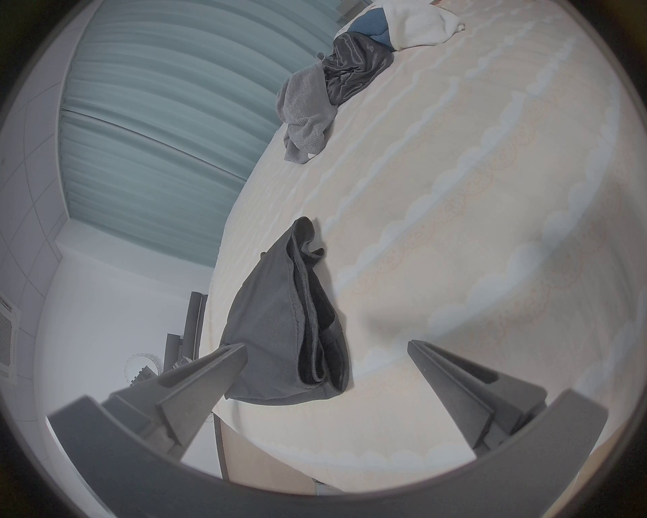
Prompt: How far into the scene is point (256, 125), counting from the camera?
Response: I'd say 44.4 in.

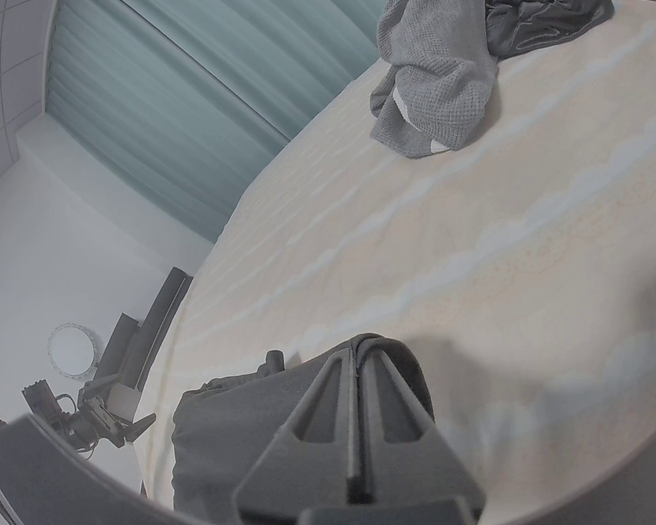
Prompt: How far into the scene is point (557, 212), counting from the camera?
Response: I'd say 3.1 in.

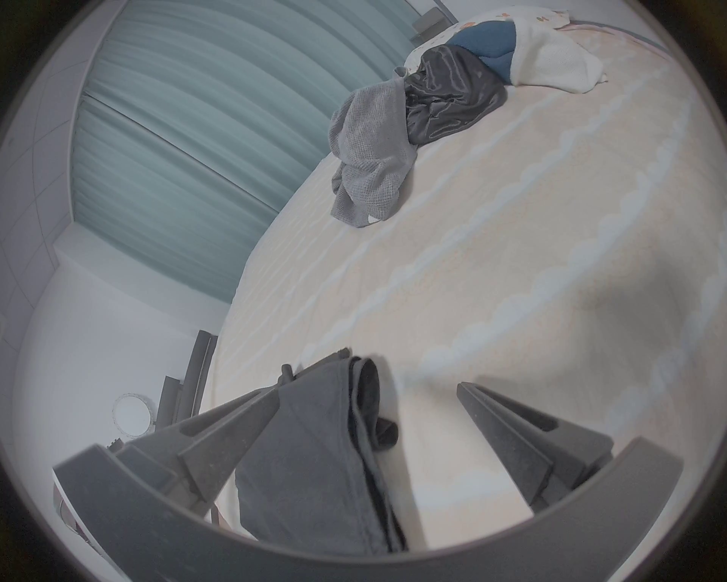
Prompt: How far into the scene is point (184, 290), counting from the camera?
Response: I'd say 75.9 in.

